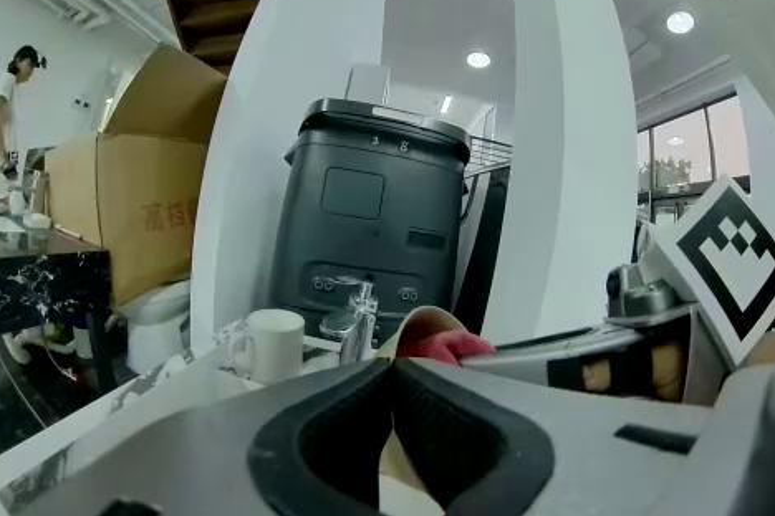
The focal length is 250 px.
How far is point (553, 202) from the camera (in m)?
0.420
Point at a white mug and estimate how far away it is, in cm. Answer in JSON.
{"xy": [267, 348], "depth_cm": 31.1}
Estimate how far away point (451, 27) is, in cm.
299.7
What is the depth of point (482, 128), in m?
3.944
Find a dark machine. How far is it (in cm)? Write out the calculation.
Location: (373, 214)
Edge pixels: (284, 211), (457, 234)
Apparent size = √((457 − 284)² + (234 − 211)²) = 175 px
Actual size ≈ 50.3 cm
Depth = focal length × actual size ÷ apparent size = 250 × 50.3 ÷ 175 = 71.9 cm
